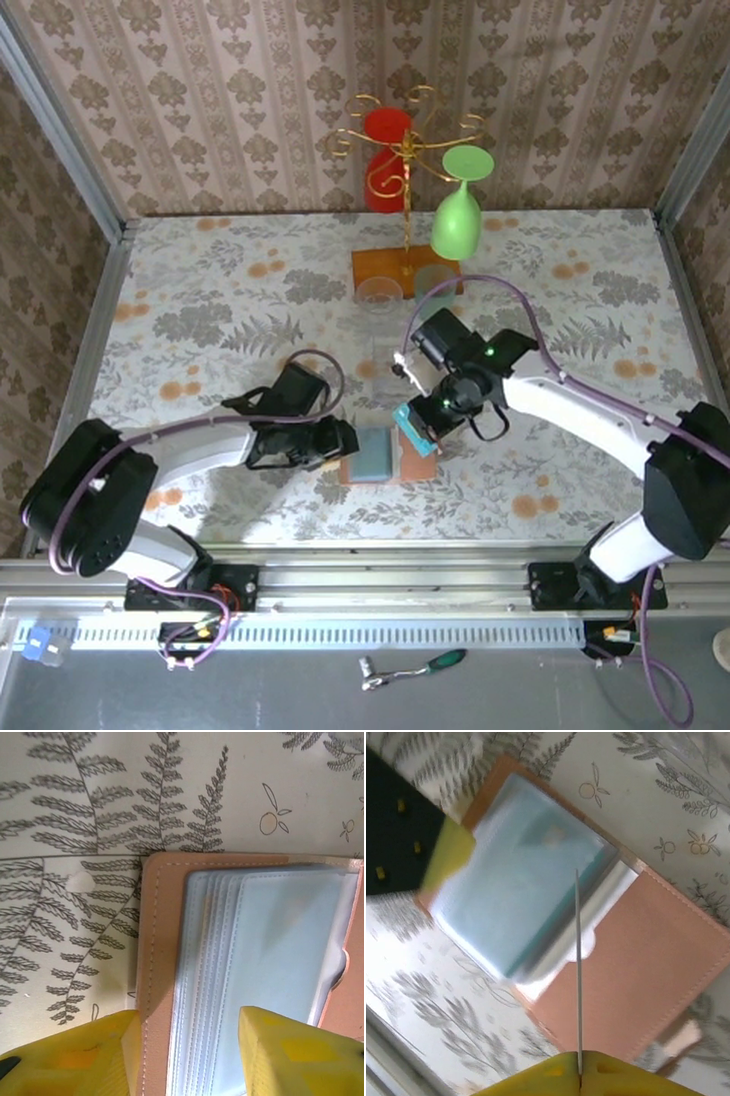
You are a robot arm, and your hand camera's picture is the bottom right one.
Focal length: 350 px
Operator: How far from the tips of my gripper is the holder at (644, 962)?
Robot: Around 8.6 cm
